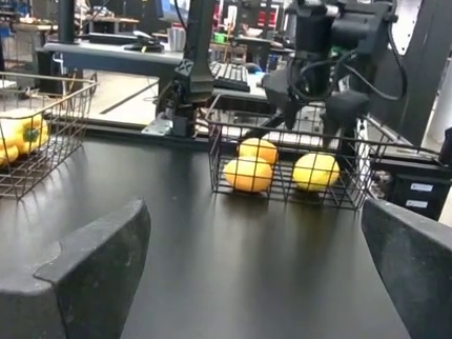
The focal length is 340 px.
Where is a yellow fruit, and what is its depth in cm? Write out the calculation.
Pixel: (247, 171)
Edges: (225, 174), (271, 174)
Size in pixels = 271 − 225 = 46 px
Actual size ≈ 7.5 cm
Distance = focal length × actual size ÷ size in pixels = 340 × 7.5 ÷ 46 = 55.4 cm
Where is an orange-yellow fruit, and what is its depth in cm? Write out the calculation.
Pixel: (259, 148)
Edges: (239, 144), (277, 155)
Size in pixels = √((277 − 239)² + (155 − 144)²) = 40 px
Actual size ≈ 7.0 cm
Distance = focal length × actual size ÷ size in pixels = 340 × 7.0 ÷ 40 = 59.5 cm
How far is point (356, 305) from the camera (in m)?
0.352
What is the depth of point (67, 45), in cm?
103.5
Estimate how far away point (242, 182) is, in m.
0.543
